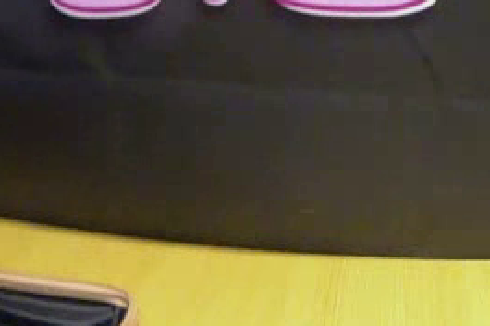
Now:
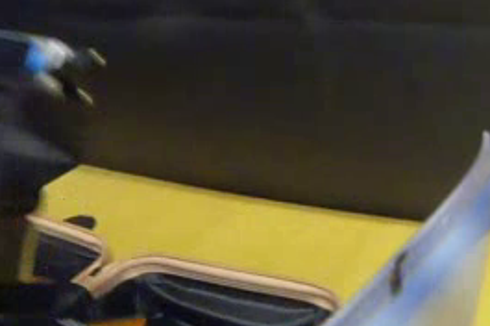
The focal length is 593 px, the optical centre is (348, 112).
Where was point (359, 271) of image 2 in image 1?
[150, 280]
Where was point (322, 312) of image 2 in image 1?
[119, 310]
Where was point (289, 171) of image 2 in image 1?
[83, 202]
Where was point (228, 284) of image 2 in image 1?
[42, 291]
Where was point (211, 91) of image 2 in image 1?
[19, 133]
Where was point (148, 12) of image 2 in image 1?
out of view
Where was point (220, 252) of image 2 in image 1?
[29, 273]
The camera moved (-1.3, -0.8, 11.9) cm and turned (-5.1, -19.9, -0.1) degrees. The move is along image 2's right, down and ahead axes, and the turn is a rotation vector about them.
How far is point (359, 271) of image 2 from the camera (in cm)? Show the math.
Same point in image 1: (150, 280)
Lens distortion: too large to triangulate
Depth by eye ~ 51.7 cm
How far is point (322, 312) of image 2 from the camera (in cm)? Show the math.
Same point in image 1: (119, 310)
Lens distortion: too large to triangulate
Depth by eye ~ 38.3 cm
